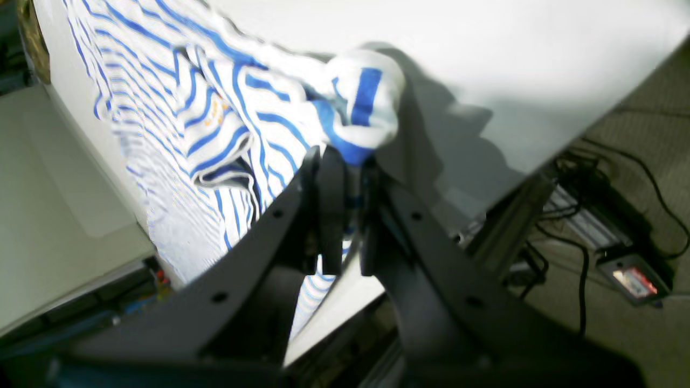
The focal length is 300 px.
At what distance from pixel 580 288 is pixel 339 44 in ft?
3.339

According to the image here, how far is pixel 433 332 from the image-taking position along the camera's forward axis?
0.062 meters

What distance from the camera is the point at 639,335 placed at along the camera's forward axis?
0.778 meters

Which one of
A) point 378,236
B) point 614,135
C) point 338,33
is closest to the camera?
point 378,236

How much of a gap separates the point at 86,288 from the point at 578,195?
1.203 meters

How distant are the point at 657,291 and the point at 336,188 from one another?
91.2 cm

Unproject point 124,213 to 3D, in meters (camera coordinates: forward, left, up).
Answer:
(0.802, 0.605, -0.051)

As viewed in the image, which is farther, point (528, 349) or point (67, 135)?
point (67, 135)

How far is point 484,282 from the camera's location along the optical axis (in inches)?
2.43

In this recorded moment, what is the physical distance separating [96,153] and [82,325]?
0.573 metres

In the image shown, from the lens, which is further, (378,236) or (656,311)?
(656,311)

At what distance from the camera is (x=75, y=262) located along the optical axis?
0.701 m

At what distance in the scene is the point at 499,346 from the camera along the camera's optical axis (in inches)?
1.89

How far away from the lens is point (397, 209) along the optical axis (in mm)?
84

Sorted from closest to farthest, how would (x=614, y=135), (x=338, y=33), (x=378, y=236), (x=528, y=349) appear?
(x=528, y=349) → (x=378, y=236) → (x=338, y=33) → (x=614, y=135)

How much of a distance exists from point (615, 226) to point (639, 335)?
36.3 centimetres

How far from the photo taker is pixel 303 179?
9.7 cm

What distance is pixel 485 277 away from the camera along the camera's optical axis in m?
0.063

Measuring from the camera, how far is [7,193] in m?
0.723

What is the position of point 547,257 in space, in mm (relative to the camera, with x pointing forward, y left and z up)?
(854, -586, -184)

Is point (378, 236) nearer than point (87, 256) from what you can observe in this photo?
Yes

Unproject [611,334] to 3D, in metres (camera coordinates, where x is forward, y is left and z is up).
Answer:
(0.826, -0.752, -0.397)

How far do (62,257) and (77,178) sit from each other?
236 millimetres
